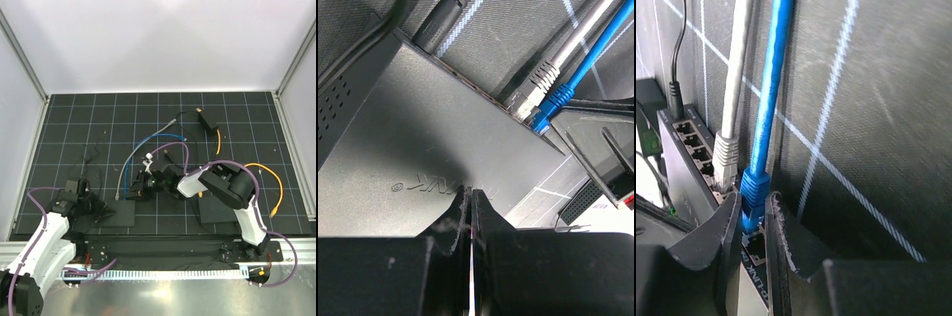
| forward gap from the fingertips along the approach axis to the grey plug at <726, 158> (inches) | 0.9 |
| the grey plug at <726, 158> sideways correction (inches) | left by 0.6 |
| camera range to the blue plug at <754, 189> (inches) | 5.6 |
